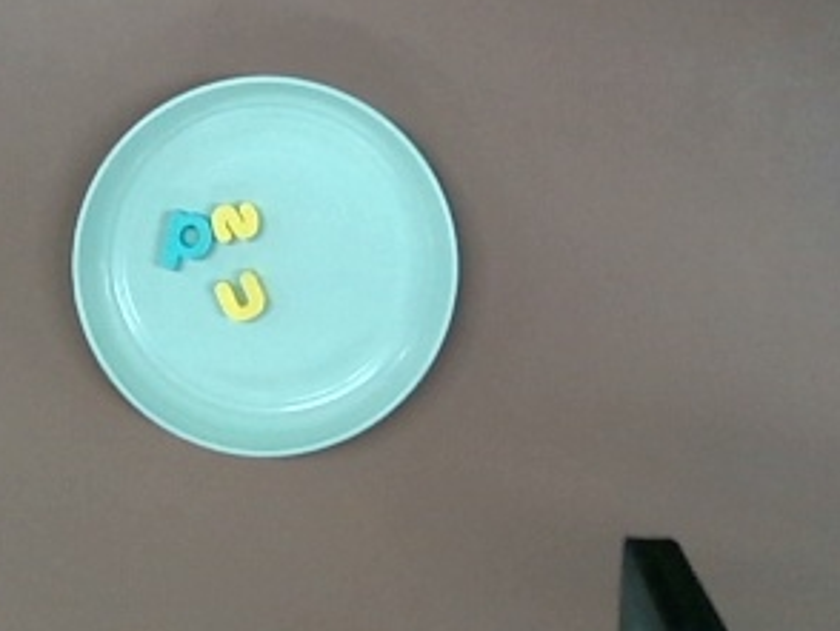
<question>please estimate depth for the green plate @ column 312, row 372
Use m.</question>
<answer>0.594 m</answer>
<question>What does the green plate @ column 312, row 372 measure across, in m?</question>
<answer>0.201 m</answer>
